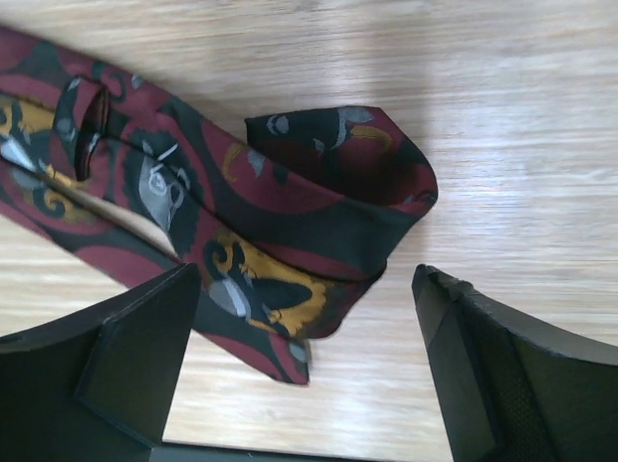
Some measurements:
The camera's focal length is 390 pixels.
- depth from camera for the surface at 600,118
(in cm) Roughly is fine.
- 15 centimeters
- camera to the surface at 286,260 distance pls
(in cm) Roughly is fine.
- 16 centimeters
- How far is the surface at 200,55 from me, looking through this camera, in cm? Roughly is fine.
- 17 centimeters
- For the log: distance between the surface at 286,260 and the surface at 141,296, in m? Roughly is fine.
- 0.07 meters
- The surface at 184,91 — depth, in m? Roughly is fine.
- 0.17 meters
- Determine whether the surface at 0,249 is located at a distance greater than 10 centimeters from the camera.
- yes
